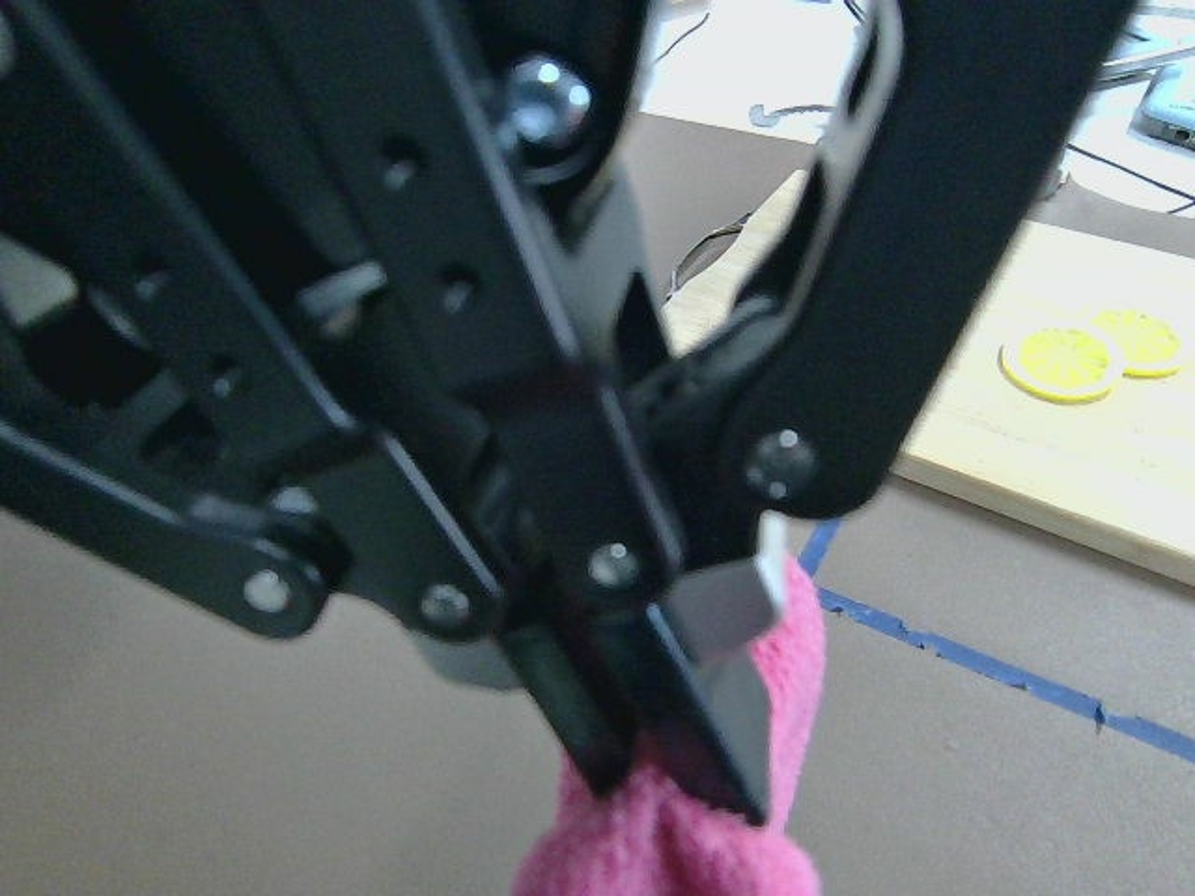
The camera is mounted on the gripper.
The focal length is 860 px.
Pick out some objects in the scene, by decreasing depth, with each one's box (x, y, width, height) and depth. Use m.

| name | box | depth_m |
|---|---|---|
| yellow lemon slice | [1094, 310, 88, 67] | 0.454 |
| yellow lemon slice | [999, 327, 125, 76] | 0.448 |
| wooden cutting board | [665, 172, 530, 412] | 0.399 |

